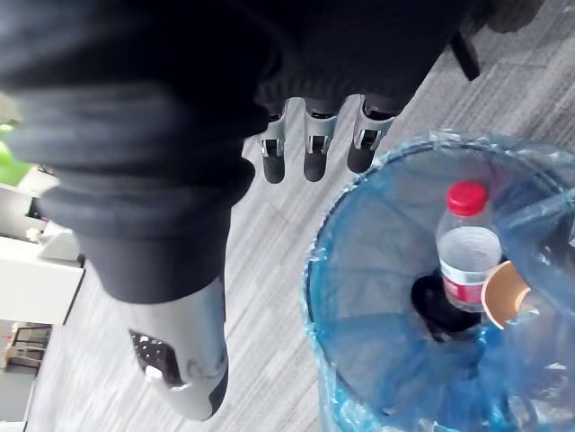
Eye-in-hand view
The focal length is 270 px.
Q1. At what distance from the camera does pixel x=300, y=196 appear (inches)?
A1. 30.5 in

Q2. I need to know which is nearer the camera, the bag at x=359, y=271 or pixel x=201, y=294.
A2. Pixel x=201, y=294

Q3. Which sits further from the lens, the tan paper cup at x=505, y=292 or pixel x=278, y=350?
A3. Pixel x=278, y=350

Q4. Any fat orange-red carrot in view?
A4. No

